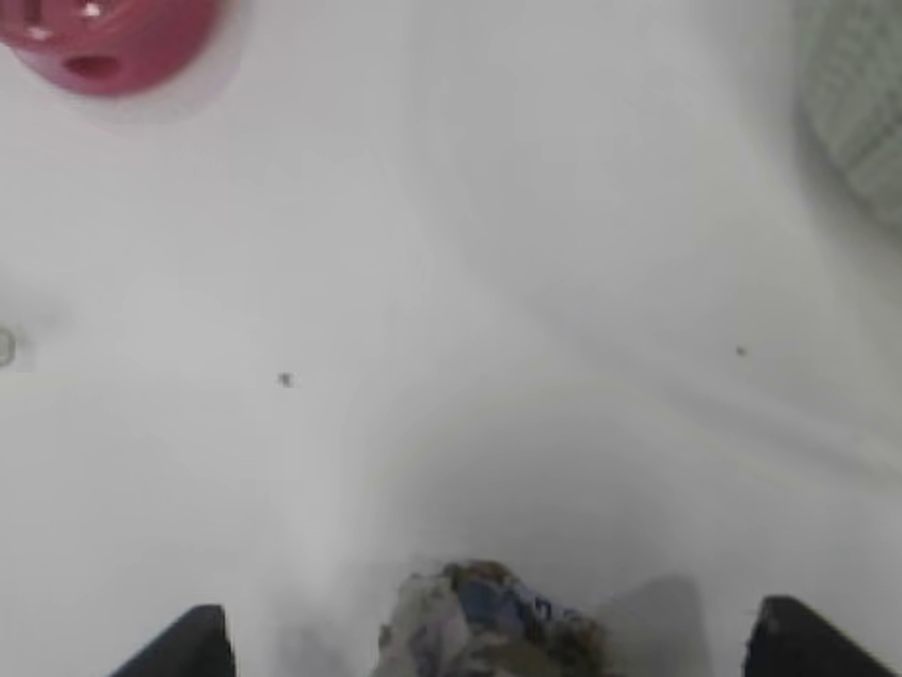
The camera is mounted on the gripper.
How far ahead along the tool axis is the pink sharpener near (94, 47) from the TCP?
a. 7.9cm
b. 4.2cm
b

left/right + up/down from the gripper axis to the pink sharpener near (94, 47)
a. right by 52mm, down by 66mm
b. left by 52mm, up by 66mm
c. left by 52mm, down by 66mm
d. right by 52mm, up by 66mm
b

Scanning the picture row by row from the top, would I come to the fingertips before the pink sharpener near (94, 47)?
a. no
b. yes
a

